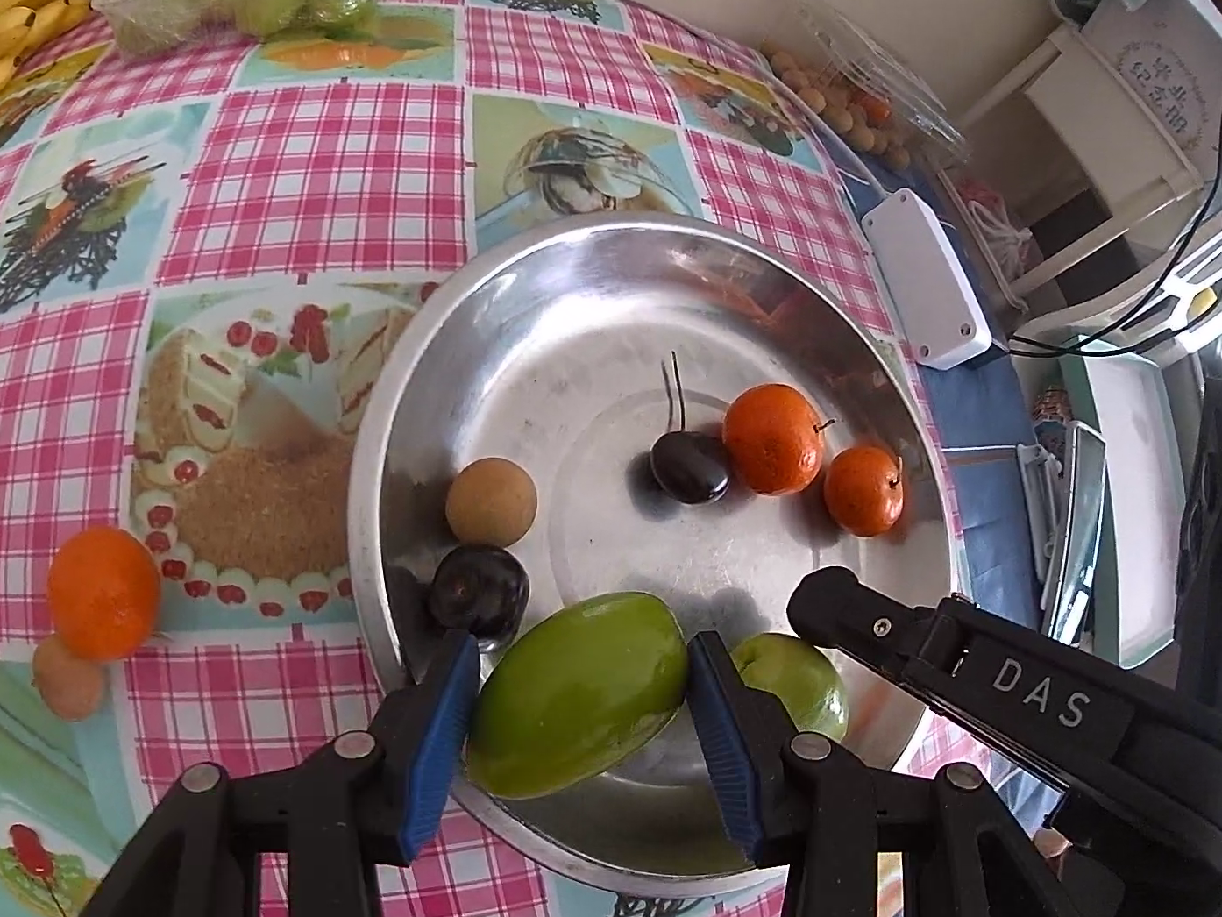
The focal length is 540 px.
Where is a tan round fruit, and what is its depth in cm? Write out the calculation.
Location: (493, 500)
Edges: (446, 497), (538, 506)
Span in pixels = √((538 − 446)² + (506 − 497)²) = 92 px
Physical span ≈ 2.6 cm
Depth = focal length × physical span ÷ span in pixels = 540 × 2.6 ÷ 92 = 15.3 cm
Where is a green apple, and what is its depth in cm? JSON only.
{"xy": [795, 682], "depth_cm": 15.3}
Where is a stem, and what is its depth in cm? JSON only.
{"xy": [680, 398], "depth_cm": 20.2}
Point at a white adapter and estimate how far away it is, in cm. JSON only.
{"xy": [931, 279], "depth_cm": 25.8}
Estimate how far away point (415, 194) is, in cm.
18.8
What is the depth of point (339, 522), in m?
0.152
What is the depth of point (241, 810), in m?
0.062
